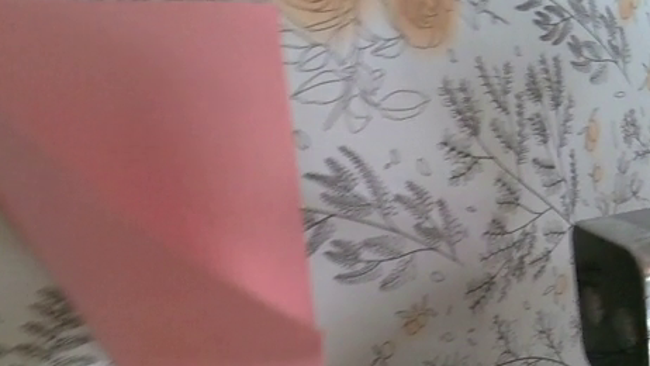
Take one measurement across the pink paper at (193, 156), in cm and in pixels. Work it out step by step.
Physical span ~ 6.6 cm
Edges: (45, 264), (286, 90)
Apparent span = sqrt((286 - 45)**2 + (264 - 90)**2) = 297 px
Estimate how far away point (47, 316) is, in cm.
10.6
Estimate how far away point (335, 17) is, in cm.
14.1
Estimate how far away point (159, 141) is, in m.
0.114
